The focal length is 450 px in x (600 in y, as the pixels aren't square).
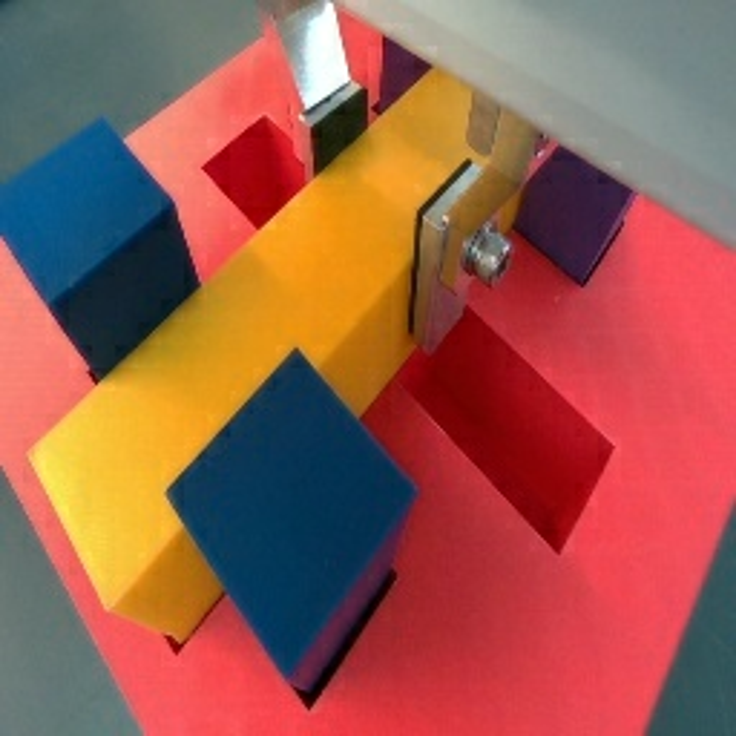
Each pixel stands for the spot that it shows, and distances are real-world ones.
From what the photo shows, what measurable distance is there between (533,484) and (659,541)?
0.052m

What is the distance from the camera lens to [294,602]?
67 mm

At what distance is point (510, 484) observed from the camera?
17.7 cm

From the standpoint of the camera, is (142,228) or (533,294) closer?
(142,228)

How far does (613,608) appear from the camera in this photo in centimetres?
12.0

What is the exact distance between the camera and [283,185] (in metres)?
0.210

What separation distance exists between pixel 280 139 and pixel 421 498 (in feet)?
0.427

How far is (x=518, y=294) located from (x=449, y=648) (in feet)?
0.303

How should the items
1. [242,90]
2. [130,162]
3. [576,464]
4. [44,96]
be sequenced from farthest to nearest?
[44,96]
[242,90]
[576,464]
[130,162]

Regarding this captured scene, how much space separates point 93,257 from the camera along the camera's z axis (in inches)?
3.56

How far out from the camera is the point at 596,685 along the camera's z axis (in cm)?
11.2

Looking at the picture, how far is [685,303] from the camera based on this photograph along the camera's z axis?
16.0 centimetres

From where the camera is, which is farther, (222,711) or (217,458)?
(222,711)

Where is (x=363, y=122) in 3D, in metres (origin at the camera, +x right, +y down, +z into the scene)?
(0.001, -0.057, 0.137)

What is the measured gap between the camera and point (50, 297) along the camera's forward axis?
3.40 inches

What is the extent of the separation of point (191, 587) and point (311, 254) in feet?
0.225

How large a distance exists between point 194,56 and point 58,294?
0.826ft

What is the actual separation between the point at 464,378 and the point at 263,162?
0.115m

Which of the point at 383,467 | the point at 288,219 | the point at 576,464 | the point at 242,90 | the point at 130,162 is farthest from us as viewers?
the point at 242,90

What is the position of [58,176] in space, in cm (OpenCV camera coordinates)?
(-6.6, -3.2, 9.8)

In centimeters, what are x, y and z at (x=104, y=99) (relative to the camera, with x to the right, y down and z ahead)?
(-15.5, -12.3, 27.1)

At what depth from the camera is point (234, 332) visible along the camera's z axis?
0.109 m

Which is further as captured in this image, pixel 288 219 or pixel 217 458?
pixel 288 219
